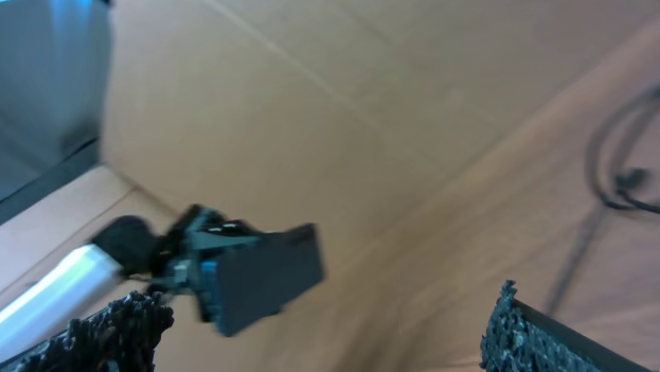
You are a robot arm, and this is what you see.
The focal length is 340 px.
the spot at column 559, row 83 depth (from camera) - 0.517 meters.
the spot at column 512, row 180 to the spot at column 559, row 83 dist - 0.170 meters.
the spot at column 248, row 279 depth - 0.337 meters.
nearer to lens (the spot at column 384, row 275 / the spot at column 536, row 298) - The spot at column 536, row 298.
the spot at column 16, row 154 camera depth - 1.905 meters.
